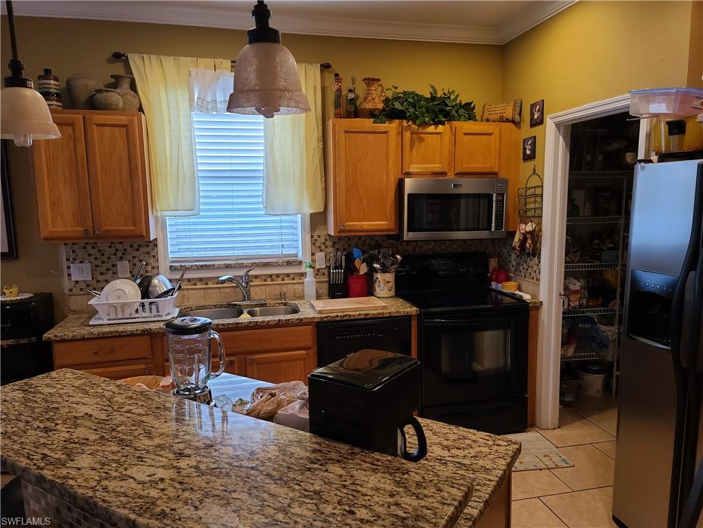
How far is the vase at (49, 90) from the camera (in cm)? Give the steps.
Edge pixels: (45, 68), (55, 108)
Actual size: about 25.0 cm
Size in pixels = sqrt((55 - 45)^2 + (108 - 68)^2) = 41 px
Focal length: about 510 px
Depth = focal length * actual size / size in pixels = 510 * 25.0 / 41 = 311.0 cm
